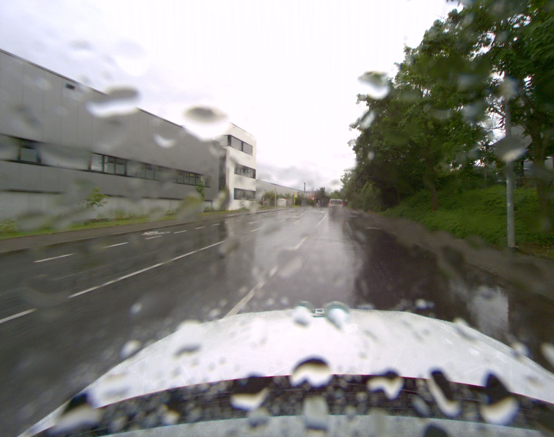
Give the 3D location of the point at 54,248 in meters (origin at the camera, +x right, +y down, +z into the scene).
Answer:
(-6.90, 0.88, 10.34)

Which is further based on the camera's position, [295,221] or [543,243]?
[295,221]

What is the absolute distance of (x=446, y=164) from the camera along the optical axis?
9.75 metres

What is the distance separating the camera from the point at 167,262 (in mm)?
7814

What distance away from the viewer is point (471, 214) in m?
12.9

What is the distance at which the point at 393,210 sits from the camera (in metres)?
24.4

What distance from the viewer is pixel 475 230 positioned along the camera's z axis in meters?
9.96

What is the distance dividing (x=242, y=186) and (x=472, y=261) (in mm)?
41022

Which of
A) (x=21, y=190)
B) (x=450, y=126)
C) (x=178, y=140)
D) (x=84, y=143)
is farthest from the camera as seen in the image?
(x=178, y=140)

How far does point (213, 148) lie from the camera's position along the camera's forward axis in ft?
120

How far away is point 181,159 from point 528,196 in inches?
1152

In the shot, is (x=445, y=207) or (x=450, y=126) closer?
(x=450, y=126)

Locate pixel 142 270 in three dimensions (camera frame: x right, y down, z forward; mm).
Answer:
(-2918, 1119, 7014)

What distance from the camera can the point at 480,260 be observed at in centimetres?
647

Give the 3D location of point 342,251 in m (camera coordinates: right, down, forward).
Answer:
(2.13, 1.01, 8.90)

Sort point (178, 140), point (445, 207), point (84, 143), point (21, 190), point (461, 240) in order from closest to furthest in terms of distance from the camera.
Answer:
point (461, 240), point (445, 207), point (21, 190), point (84, 143), point (178, 140)

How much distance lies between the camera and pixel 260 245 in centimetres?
1019

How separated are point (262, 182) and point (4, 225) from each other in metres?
55.6

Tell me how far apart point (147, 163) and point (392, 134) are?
2154 centimetres

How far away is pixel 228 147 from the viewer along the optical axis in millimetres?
41736

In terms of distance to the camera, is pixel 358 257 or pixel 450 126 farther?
pixel 450 126

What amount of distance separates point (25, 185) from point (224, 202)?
22.6 m

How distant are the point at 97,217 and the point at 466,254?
70.9 ft
